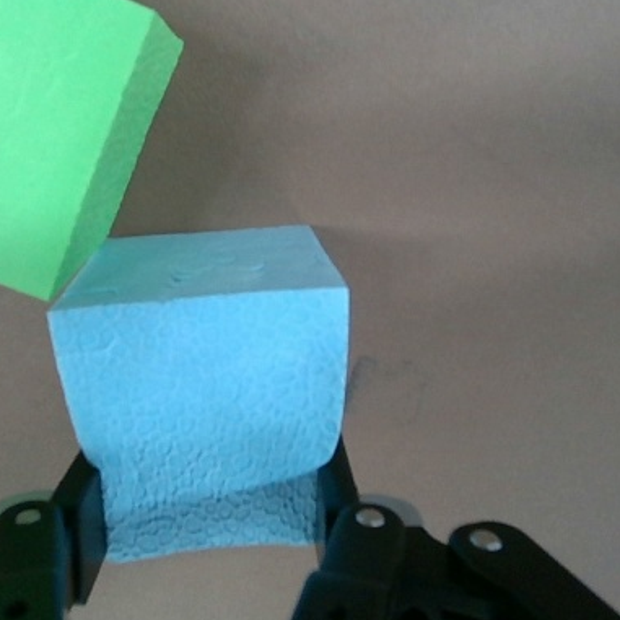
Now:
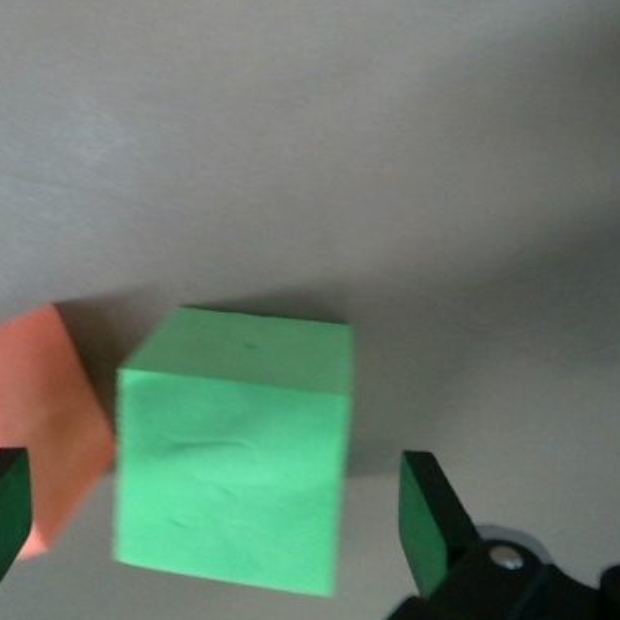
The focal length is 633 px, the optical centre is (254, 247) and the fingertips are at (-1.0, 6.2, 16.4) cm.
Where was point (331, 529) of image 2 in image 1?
[80, 202]
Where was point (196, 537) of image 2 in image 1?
out of view
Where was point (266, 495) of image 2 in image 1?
out of view
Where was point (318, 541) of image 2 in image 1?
[58, 216]
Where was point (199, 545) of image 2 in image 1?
out of view
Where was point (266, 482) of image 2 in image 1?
[3, 111]
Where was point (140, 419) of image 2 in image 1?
out of view
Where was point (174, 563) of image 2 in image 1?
out of view
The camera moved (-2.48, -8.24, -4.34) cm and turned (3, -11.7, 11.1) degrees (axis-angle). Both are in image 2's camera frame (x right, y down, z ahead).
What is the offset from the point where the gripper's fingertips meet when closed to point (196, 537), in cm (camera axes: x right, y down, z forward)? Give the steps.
Same point in image 1: out of view, so can't triangulate
Depth by eye ≈ 17.3 cm
Right of the camera = (x - centre x) · depth / focal length = (196 - 254) · 17.3 / 633 = -1.6 cm
Down from the camera = (y - centre y) · depth / focal length = (537 - 247) · 17.3 / 633 = 7.9 cm
Offset = (right, down, depth) - fingertips = (-1.6, 7.9, 17.3) - (-1.0, 6.2, 16.4) = (-0.6, 1.7, 0.9) cm
Between the fingers? no
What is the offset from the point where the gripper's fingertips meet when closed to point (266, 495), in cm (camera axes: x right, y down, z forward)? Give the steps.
Same point in image 1: out of view, so can't triangulate
Depth by eye ≈ 16.7 cm
Right of the camera = (x - centre x) · depth / focal length = (266 - 254) · 16.7 / 633 = 0.3 cm
Down from the camera = (y - centre y) · depth / focal length = (495 - 247) · 16.7 / 633 = 6.5 cm
Offset = (right, down, depth) - fingertips = (0.3, 6.5, 16.7) - (-1.0, 6.2, 16.4) = (1.3, 0.3, 0.3) cm
Between the fingers? yes
